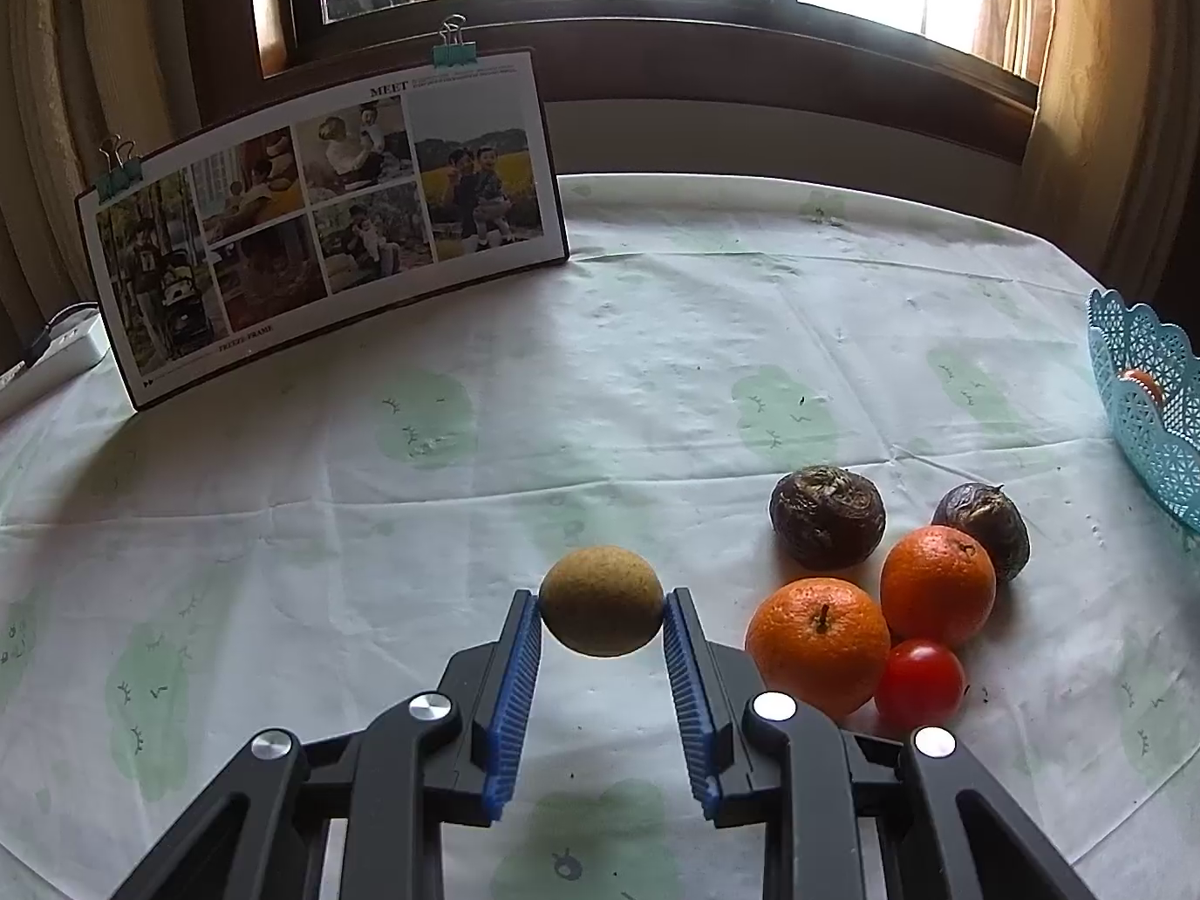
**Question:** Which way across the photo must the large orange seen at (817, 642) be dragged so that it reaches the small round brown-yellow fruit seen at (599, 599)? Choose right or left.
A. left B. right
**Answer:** A

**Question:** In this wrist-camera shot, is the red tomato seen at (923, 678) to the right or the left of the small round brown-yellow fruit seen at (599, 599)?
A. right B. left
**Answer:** A

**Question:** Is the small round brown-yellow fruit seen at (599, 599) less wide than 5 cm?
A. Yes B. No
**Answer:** A

